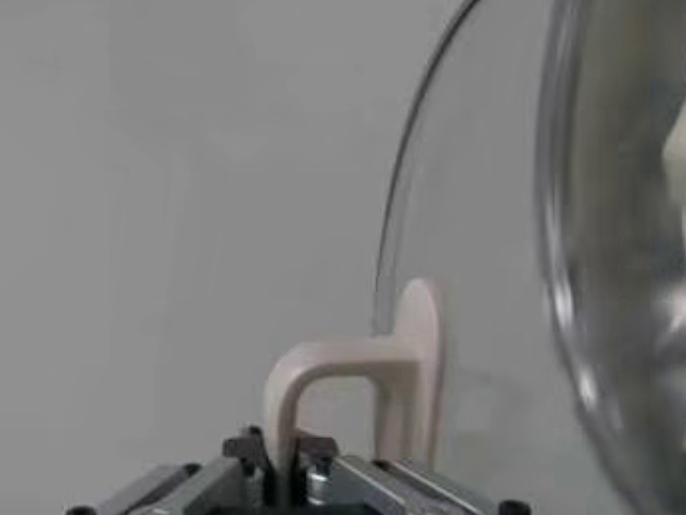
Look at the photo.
Question: Checking: how far is pixel (239,130) from my camera right now? Answer in inches.
Answer: ~19.6 inches

Question: How far from the camera would you say pixel (514,396) is? Answer in inches.
Answer: ~20.6 inches

Question: Distance of pixel (138,126) from the lens? Answer in inches.
Answer: ~19.4 inches

Question: Find the distance between pixel (203,48) and the camera. Answer in inches.
Answer: ~19.3 inches

Question: How far would I have to move to get from pixel (239,130) to pixel (203,48) in a straight line? Answer in inches.
Answer: ~2.6 inches

Question: how far apart pixel (321,237) and pixel (138,126)
Answer in inches.
Answer: ~6.5 inches

